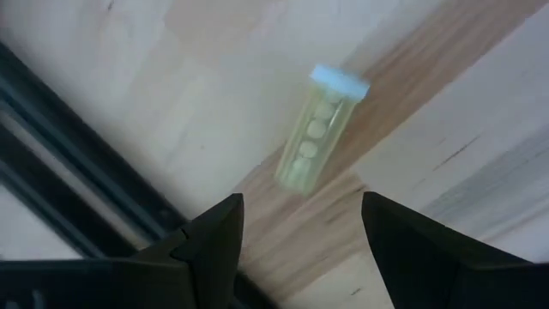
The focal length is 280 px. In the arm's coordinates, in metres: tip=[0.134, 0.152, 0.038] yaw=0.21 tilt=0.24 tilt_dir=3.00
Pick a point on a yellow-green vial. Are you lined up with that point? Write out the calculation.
Yellow-green vial: pixel (316, 140)
Spot straight below the gripper: (316, 167)
Gap right in the picture ≈ -0.001 m
Gap up in the picture ≈ 0.016 m
Picture right, in the arm's axes = (cos(yaw), sin(yaw)) = (cos(0.21), sin(0.21)) = (0.978, 0.208)
Picture up, in the arm's axes = (-sin(yaw), cos(yaw)) = (-0.208, 0.978)
Move = gap right · picture right + gap up · picture up = -0.001 · (0.978, 0.208) + 0.016 · (-0.208, 0.978) = (-0.004, 0.015) m
New position = tip + move = (0.134, 0.152) + (-0.004, 0.015) = (0.130, 0.167) m
Distance to move = √((-0.004)² + 0.015²) = 0.016 m
Lined up (within 0.02 m)? 0.016 < 0.02, so yes
